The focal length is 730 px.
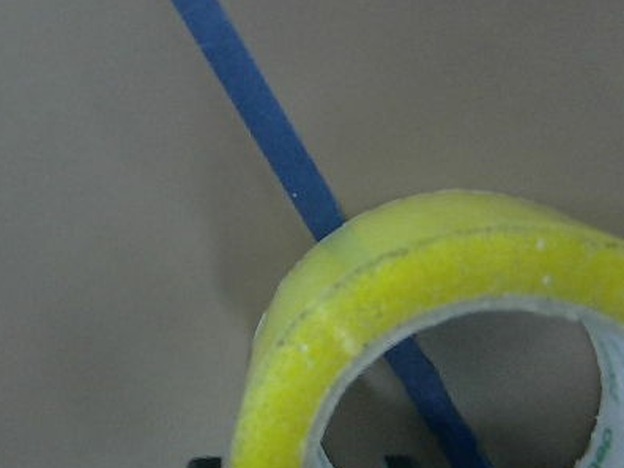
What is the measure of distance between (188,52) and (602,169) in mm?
110

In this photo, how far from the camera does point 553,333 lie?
7.92 inches

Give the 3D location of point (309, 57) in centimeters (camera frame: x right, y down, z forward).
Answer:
(-0.1, -4.5, 18.7)

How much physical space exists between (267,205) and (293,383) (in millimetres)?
59

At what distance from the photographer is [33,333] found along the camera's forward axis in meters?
0.200

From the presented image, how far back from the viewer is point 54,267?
0.643 ft

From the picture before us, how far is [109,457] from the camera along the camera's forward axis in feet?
0.677

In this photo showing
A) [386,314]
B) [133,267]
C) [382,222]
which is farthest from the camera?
[133,267]

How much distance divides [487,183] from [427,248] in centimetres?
5.9

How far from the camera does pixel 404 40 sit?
0.613 ft

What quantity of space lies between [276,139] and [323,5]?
3.5cm

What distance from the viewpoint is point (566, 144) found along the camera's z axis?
192 mm

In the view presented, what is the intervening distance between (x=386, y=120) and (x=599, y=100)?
53mm

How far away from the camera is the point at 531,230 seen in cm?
14.1

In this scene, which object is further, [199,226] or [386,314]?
[199,226]

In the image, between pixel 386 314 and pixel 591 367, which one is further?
pixel 591 367

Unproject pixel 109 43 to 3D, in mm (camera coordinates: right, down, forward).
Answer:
(-52, -49, 185)

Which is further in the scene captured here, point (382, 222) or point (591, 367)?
point (591, 367)

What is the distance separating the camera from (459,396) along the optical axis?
0.203 metres

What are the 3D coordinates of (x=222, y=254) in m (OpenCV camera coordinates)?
(-0.024, 0.006, 0.196)

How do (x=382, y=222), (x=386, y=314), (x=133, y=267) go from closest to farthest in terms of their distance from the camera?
(x=386, y=314), (x=382, y=222), (x=133, y=267)

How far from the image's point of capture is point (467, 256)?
141mm

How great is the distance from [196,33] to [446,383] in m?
0.114
